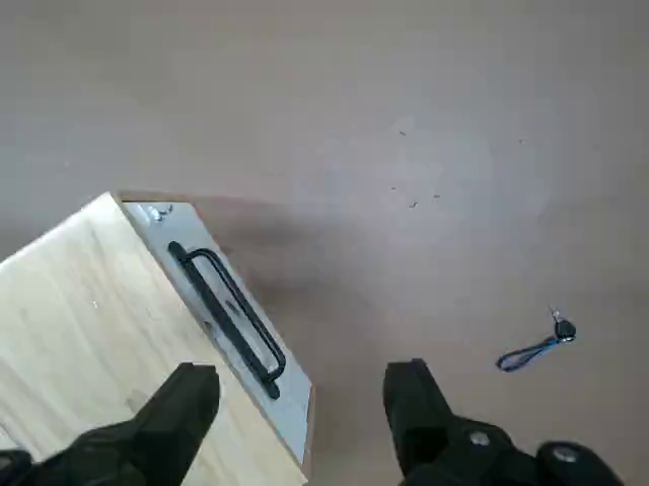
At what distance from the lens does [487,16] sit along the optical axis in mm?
532

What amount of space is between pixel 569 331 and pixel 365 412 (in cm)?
32.9

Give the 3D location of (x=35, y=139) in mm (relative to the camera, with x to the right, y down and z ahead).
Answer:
(-419, -156, 559)

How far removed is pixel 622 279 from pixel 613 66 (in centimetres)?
30.3

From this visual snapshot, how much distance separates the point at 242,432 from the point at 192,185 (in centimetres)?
34.4

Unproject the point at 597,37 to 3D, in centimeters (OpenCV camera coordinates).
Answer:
(37.0, -28.7, 53.3)

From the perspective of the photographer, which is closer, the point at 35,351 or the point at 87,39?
the point at 35,351

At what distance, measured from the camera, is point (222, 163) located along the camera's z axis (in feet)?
1.835

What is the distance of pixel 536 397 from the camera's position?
23.37 inches

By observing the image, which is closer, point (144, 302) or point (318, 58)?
point (144, 302)

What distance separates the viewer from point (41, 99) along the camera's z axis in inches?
21.76

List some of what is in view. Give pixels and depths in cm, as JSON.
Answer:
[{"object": "wooden box", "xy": [92, 335], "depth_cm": 37.3}]

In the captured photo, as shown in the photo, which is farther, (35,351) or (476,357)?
(476,357)

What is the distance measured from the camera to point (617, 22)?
0.530 m

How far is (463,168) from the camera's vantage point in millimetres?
556

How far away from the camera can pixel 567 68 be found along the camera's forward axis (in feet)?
1.764

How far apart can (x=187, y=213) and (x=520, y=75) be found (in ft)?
1.622

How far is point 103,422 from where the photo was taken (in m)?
0.383
